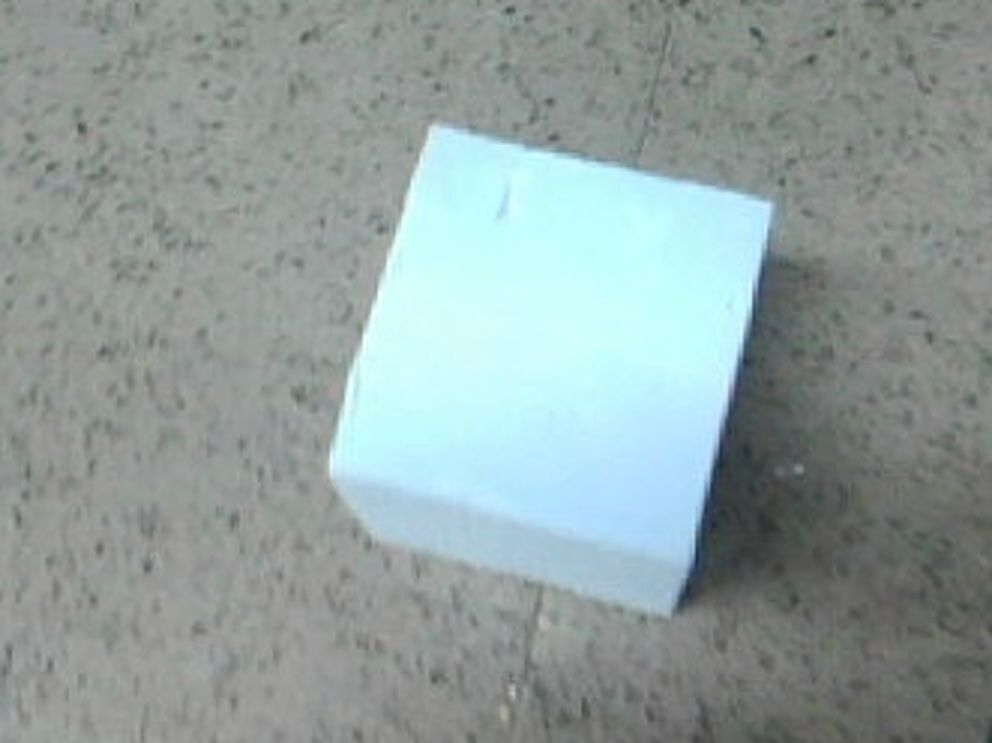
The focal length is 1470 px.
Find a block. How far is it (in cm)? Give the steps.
Position in the image: (561, 310)
Edges: (367, 325), (726, 410)
Span in pixels = √((726 − 367)² + (410 − 325)²) = 369 px
Physical span ≈ 5.9 cm
Distance = focal length × physical span / span in pixels = 1470 × 5.9 / 369 = 23.5 cm
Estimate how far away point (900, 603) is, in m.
0.28
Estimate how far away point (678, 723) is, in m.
0.28
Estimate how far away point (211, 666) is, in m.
0.28
